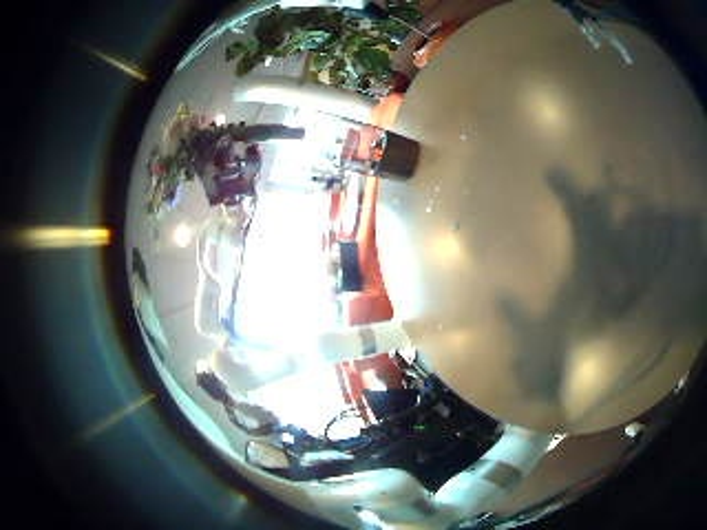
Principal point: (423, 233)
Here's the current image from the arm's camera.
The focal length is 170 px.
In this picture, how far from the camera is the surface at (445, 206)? About 28.8 centimeters.
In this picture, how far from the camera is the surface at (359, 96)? About 218.6 centimeters.
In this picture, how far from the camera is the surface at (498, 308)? About 19.2 centimeters.
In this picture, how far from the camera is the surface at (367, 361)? About 149.1 centimeters.
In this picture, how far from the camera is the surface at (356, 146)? About 29.6 centimeters.
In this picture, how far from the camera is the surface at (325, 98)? About 192.8 centimeters.
